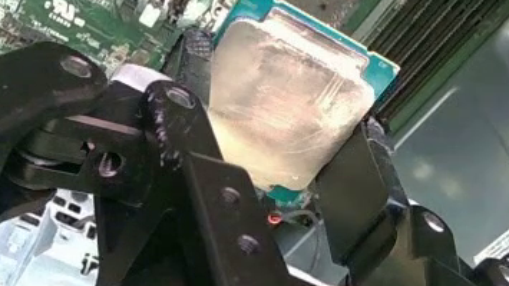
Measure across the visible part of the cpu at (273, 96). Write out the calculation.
Actual size ≈ 4.1 cm
Opposite edges: (211, 60), (346, 139)
Apparent size = √((346 − 211)² + (139 − 60)²) = 156 px
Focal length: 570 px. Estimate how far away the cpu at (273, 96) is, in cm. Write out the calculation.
Distance = focal length × actual size / apparent size = 570 × 4.1 / 156 = 15.0 cm
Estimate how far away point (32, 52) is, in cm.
10.1
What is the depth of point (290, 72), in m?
0.138
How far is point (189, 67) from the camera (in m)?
0.130
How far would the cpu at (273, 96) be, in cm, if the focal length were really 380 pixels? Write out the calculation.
Distance = focal length × actual size / apparent size = 380 × 4.1 / 156 = 10.0 cm
